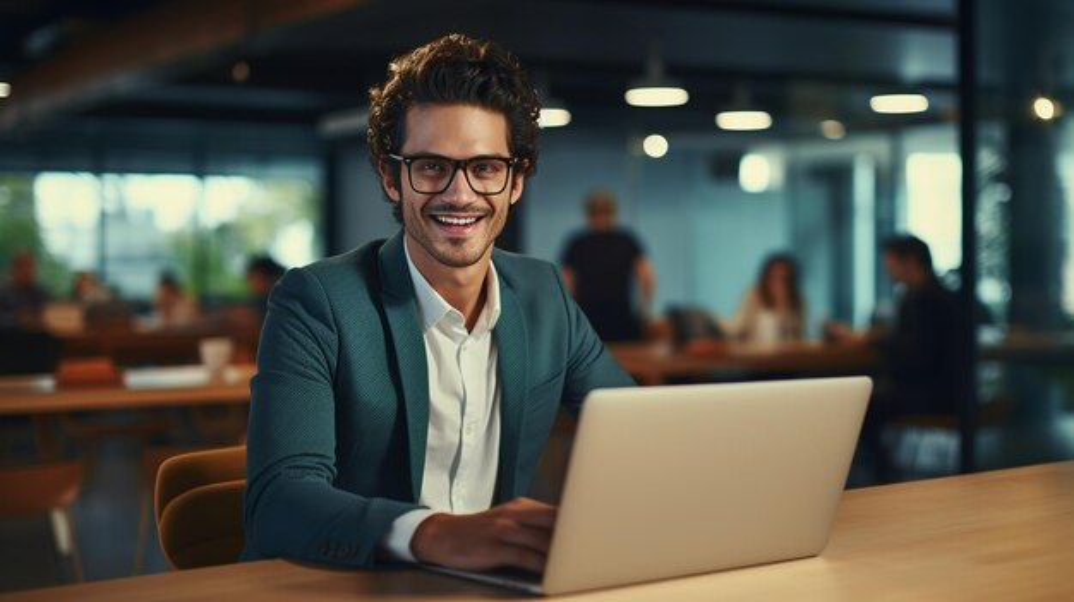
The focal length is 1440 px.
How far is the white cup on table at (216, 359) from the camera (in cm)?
583.2
